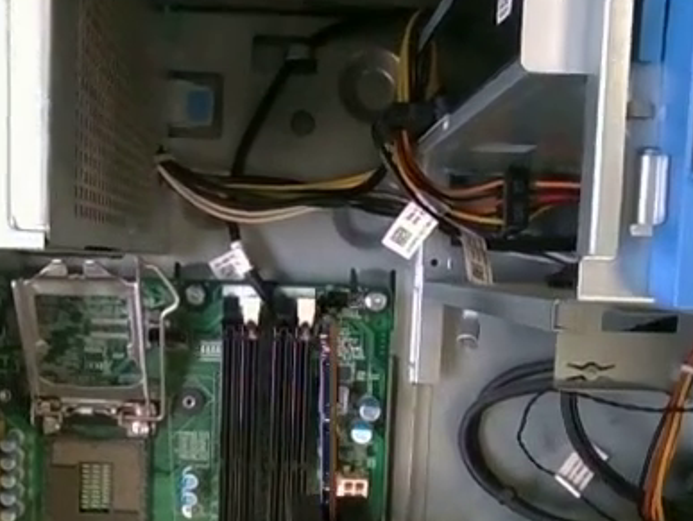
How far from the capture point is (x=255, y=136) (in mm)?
288

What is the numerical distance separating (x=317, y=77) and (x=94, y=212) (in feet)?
0.475

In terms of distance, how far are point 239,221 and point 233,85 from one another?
0.185 ft

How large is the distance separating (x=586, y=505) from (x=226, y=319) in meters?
0.173

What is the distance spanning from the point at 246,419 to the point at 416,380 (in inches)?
2.81

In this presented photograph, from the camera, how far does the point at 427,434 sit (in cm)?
30.1

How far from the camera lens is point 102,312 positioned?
27.4cm

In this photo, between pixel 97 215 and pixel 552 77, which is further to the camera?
pixel 97 215

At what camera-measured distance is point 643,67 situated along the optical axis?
5.72 inches

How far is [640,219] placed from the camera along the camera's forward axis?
0.471 ft

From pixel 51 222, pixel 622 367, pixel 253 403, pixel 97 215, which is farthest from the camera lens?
pixel 253 403

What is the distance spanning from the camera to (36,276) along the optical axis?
0.812ft

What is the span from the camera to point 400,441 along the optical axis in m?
0.297

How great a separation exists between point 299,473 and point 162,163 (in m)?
0.131

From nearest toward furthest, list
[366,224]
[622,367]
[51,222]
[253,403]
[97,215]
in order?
[51,222], [97,215], [622,367], [253,403], [366,224]

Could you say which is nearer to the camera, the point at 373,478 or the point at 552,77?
the point at 552,77

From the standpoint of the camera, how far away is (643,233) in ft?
0.475

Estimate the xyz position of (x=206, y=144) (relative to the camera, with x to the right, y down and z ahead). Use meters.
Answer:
(-0.057, -0.047, 0.287)

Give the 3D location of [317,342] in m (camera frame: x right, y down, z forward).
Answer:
(-0.012, 0.033, 0.281)

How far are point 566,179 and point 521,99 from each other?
11.8 cm

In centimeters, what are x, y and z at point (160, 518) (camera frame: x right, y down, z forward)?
(-7.6, 10.6, 27.6)

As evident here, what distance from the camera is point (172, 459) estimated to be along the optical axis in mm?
277

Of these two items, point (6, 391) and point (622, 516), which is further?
point (622, 516)
